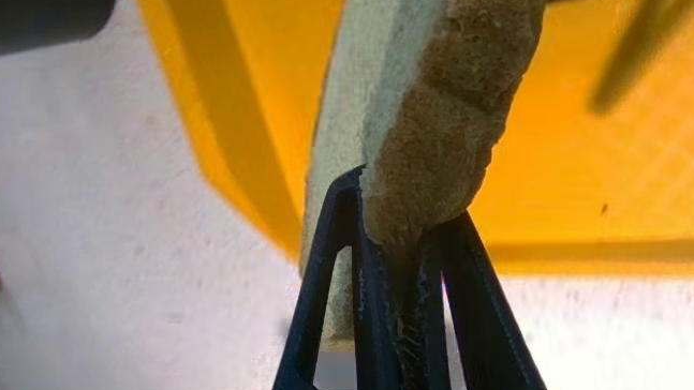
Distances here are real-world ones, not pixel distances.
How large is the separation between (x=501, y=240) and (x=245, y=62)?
0.168 metres

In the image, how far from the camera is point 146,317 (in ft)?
1.867

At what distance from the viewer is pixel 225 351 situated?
1.684 feet

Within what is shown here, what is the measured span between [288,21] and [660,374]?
24.2cm

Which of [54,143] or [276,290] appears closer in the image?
[276,290]

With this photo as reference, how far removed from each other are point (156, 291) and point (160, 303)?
0.035 feet

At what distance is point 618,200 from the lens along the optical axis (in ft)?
0.936

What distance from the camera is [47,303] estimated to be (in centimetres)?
68.3

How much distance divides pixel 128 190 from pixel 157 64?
11.7 cm

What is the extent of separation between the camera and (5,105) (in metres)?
0.573

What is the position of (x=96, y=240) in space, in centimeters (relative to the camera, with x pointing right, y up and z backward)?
(-21.1, -3.8, -56.9)

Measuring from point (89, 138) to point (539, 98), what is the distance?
0.354 meters

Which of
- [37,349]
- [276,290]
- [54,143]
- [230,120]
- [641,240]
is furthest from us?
[37,349]

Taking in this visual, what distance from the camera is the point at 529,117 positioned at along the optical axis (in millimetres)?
294

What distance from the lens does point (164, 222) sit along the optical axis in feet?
1.620

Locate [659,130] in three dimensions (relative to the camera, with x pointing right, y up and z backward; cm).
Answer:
(11.7, 2.4, -26.5)

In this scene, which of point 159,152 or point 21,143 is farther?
point 21,143

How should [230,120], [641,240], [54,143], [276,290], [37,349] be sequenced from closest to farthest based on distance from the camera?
1. [641,240]
2. [230,120]
3. [276,290]
4. [54,143]
5. [37,349]

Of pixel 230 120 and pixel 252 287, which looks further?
pixel 252 287

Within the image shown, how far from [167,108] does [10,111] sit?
0.702 ft

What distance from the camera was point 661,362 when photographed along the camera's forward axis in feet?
0.995

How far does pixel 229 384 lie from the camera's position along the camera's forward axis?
1.738 ft

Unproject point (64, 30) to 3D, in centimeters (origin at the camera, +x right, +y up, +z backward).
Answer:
(-17.5, 10.2, -42.5)
